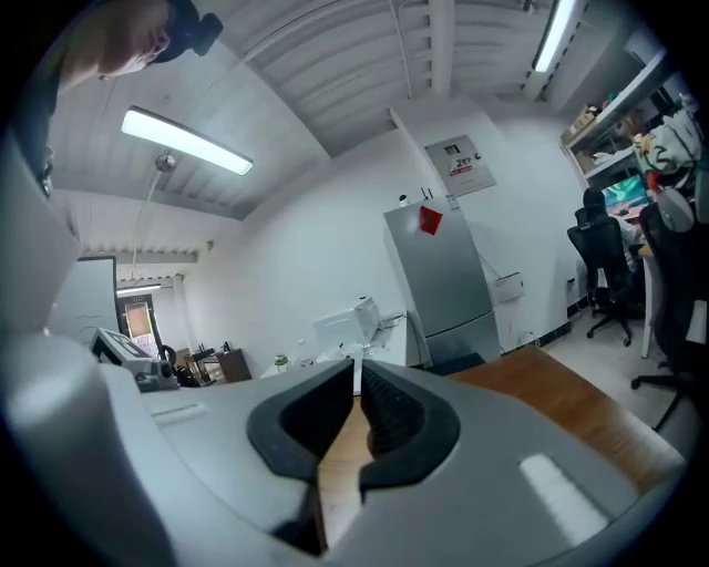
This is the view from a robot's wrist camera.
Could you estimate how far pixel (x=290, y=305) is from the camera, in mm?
It's roughly 2001 millimetres from the lens.

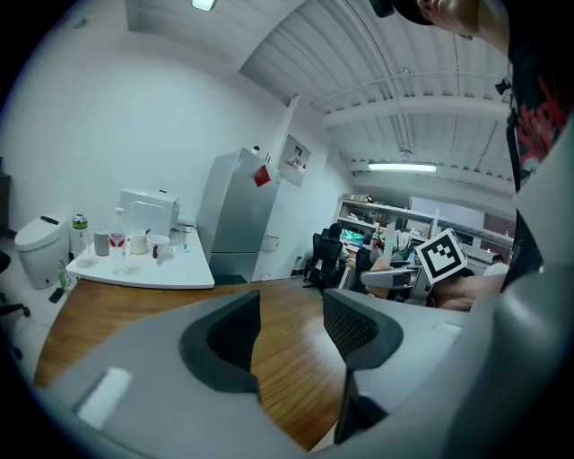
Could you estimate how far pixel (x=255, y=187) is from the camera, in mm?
It's roughly 1122 millimetres from the lens.

